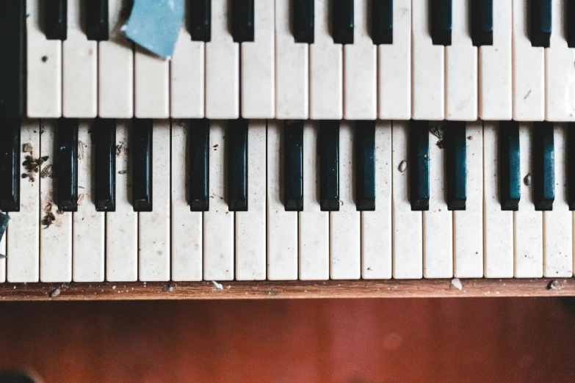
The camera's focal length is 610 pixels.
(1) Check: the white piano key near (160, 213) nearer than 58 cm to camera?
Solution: yes
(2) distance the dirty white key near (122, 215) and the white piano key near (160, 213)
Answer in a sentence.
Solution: From the dirty white key near (122, 215) to the white piano key near (160, 213) it is 2.7 cm.
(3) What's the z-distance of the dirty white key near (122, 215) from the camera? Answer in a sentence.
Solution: Measured from the camera, the dirty white key near (122, 215) is 44.3 cm away.
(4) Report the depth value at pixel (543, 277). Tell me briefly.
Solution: Pixel (543, 277) appears at a camera distance of 46.3 cm.
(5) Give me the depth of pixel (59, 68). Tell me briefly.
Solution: The range from the camera to pixel (59, 68) is 41.8 cm.
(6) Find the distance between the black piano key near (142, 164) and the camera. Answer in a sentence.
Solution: The depth of the black piano key near (142, 164) is 43.9 cm.
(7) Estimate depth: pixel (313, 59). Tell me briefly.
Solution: The distance between the lens and pixel (313, 59) is 42.9 cm.
